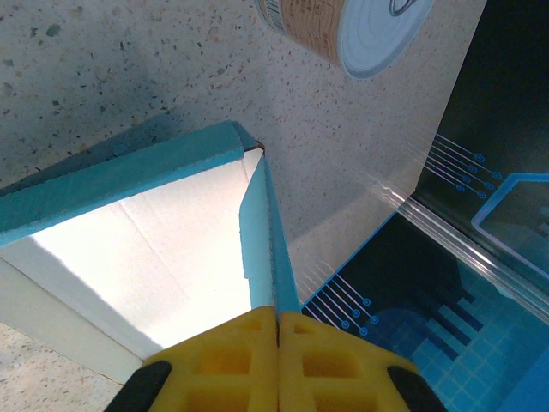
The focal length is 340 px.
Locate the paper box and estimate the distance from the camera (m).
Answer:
(163, 232), 0.189 m

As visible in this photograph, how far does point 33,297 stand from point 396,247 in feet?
2.630

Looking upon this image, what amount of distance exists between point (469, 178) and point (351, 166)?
0.356 metres

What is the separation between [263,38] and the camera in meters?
0.198

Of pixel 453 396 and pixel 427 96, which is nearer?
pixel 427 96

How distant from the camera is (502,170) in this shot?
571 mm

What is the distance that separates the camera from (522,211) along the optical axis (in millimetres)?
602

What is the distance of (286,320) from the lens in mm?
81

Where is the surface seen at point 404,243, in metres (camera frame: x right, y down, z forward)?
(0.329, 0.095, 0.842)

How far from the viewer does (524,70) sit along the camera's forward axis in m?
0.426

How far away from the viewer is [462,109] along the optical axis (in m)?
0.542

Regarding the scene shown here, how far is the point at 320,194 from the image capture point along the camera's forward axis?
41.3 cm

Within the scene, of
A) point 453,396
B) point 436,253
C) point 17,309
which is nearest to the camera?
point 17,309

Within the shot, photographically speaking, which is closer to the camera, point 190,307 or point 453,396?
point 190,307

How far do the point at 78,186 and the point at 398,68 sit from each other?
1.066 ft

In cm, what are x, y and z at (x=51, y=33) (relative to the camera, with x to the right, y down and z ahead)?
(-8.5, -6.5, 12.5)

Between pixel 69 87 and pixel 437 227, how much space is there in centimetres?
84.2

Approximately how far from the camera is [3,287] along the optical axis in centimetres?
15.7
